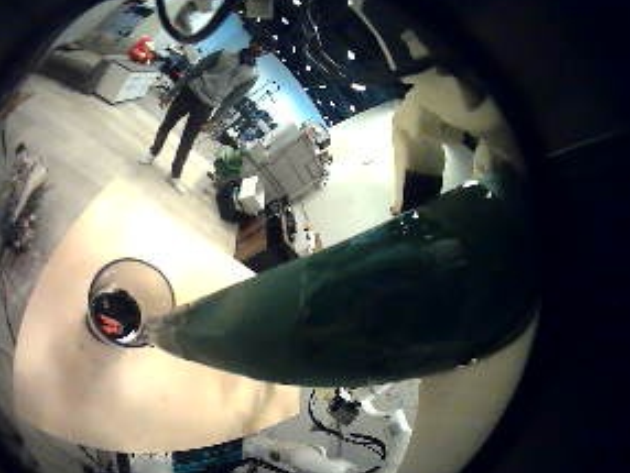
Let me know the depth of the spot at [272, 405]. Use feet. 1.6 ft
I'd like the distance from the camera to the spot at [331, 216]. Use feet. 7.2 ft
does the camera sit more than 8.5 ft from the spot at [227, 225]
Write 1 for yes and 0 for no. 0
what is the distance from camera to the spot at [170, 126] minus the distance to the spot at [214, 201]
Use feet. -3.1 ft
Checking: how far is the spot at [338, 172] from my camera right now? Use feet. 8.7 ft
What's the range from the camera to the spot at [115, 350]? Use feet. 0.4 ft
